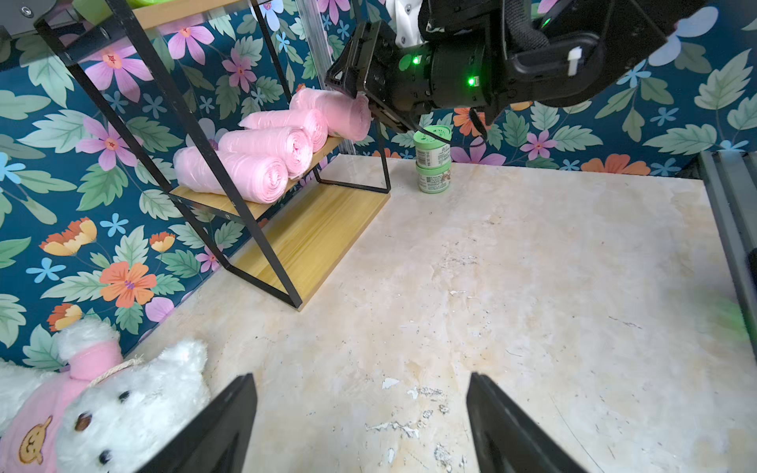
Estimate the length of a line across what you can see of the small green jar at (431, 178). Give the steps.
Actual span ≈ 6.2 cm
Edge pixels: (418, 179), (450, 177)
Span in the image = √((450 - 418)² + (179 - 177)²) = 32 px
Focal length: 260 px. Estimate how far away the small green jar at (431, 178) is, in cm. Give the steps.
Distance from the camera = focal length · actual span / span in the image = 260 · 6.2 / 32 = 50.4 cm
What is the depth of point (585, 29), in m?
0.152
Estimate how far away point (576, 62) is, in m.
0.154
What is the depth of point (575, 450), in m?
0.236
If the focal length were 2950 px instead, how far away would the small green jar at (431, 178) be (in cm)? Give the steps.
Distance from the camera = focal length · actual span / span in the image = 2950 · 6.2 / 32 = 571.6 cm
